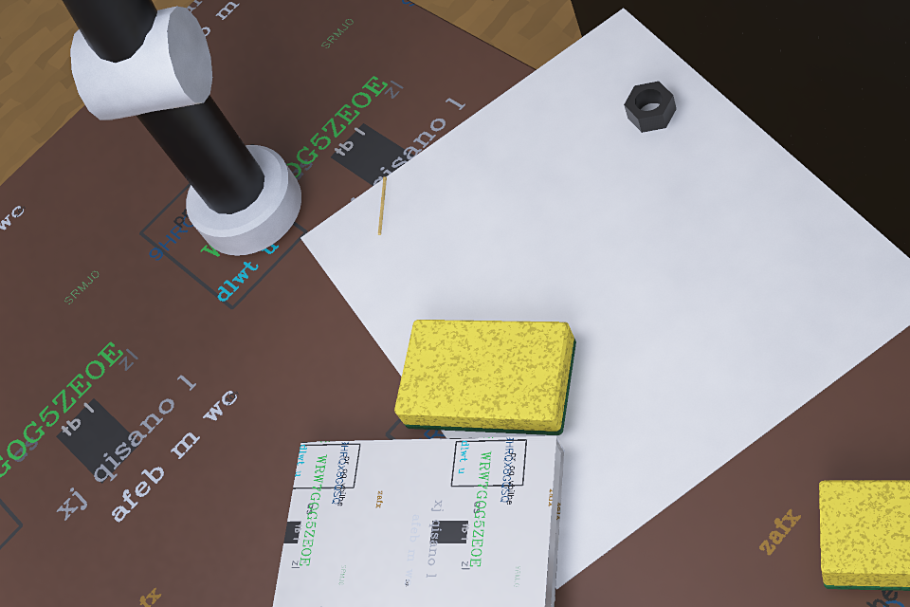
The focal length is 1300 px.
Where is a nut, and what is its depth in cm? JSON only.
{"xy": [646, 98], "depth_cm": 97.8}
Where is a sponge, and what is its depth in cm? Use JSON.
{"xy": [487, 377], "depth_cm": 87.4}
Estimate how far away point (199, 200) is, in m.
1.02
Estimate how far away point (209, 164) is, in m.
0.95
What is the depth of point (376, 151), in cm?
103.9
